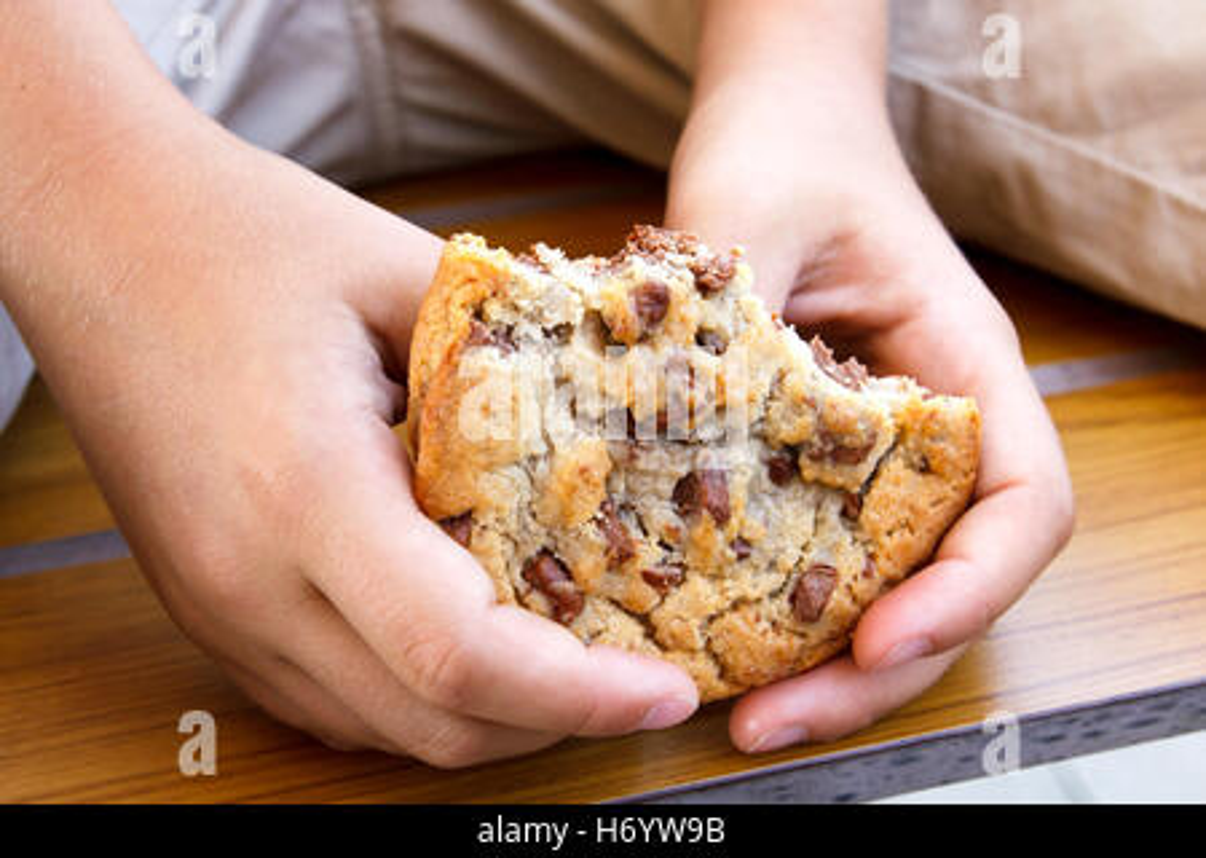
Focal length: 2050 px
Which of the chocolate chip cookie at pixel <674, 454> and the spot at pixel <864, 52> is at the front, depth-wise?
the chocolate chip cookie at pixel <674, 454>
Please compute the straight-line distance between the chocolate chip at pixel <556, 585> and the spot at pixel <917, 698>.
approx. 3.1 in
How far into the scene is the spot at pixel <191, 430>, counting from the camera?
approx. 13.9 in
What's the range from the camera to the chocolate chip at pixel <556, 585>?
approx. 13.7 in
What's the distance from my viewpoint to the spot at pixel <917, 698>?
approx. 15.1 in
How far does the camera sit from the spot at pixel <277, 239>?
approx. 14.4 in
